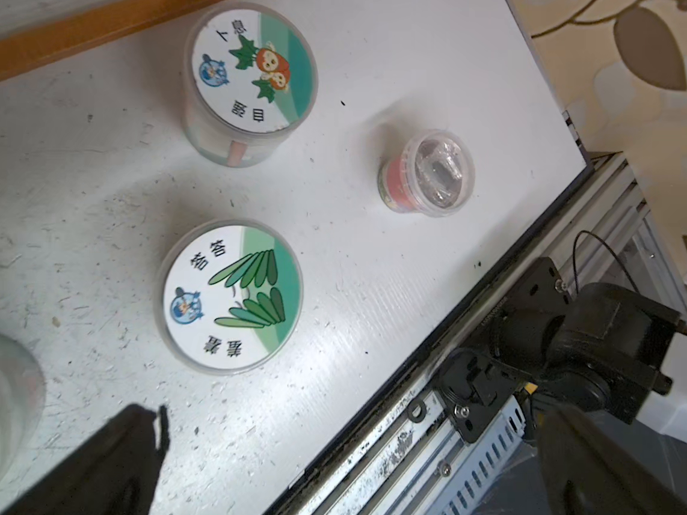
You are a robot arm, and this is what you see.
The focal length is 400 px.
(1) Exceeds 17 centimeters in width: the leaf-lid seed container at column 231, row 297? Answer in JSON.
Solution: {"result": false}
